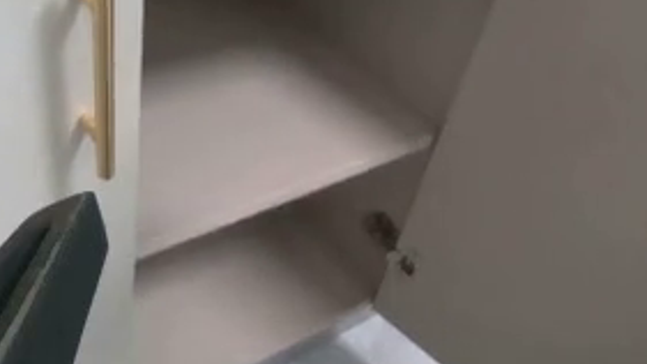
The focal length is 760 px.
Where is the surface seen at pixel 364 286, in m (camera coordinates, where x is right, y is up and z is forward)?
(0.056, -0.142, 1.015)

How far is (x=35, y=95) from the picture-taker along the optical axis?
0.444m

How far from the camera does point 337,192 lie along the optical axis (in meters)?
1.003

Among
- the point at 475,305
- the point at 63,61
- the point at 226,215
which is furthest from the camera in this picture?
the point at 475,305

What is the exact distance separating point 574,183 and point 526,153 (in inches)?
2.23

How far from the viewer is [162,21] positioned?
0.915 meters

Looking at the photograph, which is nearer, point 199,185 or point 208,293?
point 199,185

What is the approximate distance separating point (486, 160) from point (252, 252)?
1.251 ft

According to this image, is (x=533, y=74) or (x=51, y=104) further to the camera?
(x=533, y=74)

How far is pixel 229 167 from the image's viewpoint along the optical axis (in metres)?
0.744

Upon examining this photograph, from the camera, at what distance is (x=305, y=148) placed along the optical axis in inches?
30.97

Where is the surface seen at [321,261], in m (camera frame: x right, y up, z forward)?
(-0.003, -0.111, 1.045)

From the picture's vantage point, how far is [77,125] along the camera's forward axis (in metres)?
0.481

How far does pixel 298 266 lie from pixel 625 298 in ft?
1.469

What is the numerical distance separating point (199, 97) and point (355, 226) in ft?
0.965

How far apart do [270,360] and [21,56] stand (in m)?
0.605

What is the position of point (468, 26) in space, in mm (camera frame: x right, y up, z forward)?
(143, 152, 754)

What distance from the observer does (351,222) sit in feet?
3.286

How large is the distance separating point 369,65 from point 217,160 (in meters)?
0.240

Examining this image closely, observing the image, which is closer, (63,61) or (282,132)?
(63,61)

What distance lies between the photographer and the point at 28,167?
1.556ft

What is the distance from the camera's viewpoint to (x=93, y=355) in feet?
2.178

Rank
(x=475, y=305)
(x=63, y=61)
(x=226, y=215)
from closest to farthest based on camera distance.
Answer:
(x=63, y=61)
(x=226, y=215)
(x=475, y=305)
